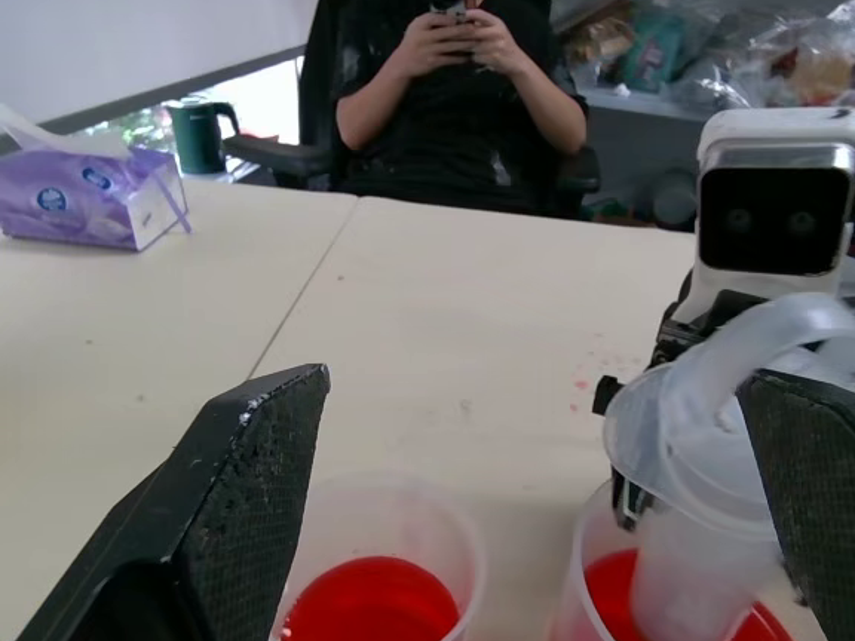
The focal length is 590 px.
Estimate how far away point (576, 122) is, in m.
1.041
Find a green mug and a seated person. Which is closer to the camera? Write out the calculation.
Green mug: pixel (199, 132), depth ≈ 138.8 cm
Seated person: pixel (460, 86), depth ≈ 104.4 cm
Comparison: 104.4 < 138.8
Closer to the camera: seated person
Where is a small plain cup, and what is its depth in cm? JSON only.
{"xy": [380, 607], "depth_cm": 23.4}
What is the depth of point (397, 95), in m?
1.014
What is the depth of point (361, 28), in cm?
101.2
